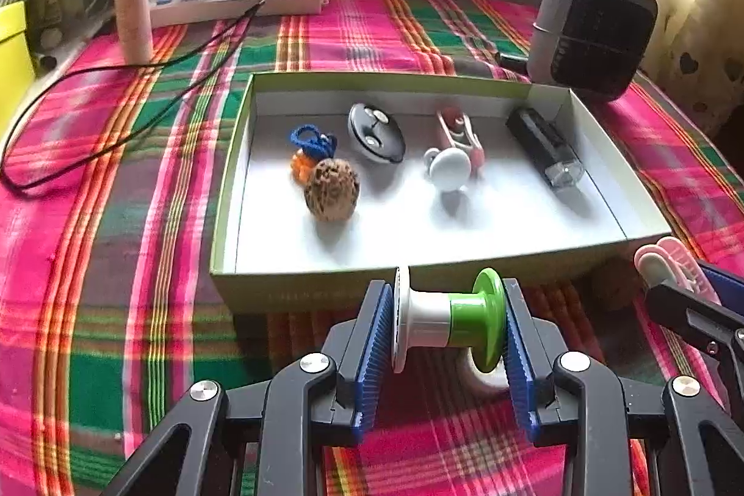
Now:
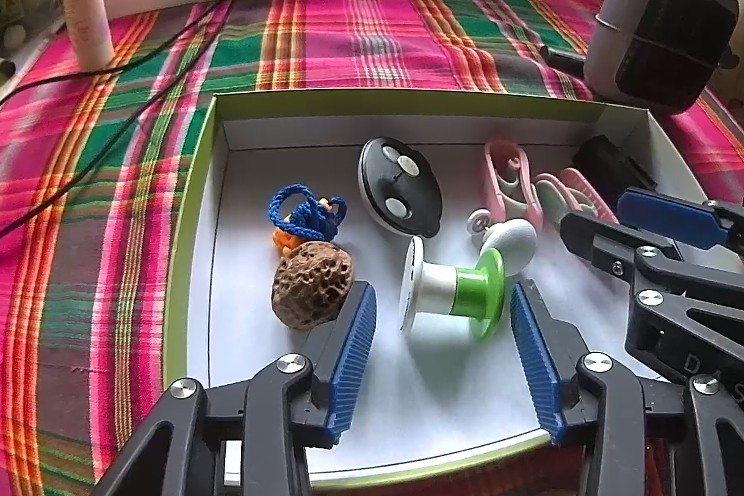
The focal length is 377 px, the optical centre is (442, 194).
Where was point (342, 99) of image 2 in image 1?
[339, 78]
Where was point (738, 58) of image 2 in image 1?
[697, 63]
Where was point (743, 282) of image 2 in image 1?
moved
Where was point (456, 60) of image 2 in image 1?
[424, 62]
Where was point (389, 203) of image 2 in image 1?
[368, 139]
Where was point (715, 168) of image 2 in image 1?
[647, 142]
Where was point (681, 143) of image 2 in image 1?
[612, 121]
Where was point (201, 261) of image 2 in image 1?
[239, 179]
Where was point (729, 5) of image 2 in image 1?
[646, 5]
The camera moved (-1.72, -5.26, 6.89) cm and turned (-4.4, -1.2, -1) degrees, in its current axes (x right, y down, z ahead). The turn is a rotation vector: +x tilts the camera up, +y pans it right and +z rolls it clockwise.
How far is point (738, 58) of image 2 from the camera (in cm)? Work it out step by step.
In image 1: (697, 63)
Lens distortion: too large to triangulate
Depth ≈ 54.6 cm
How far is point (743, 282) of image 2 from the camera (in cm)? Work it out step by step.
In image 1: it moved, so can't triangulate
Depth ≈ 8.0 cm
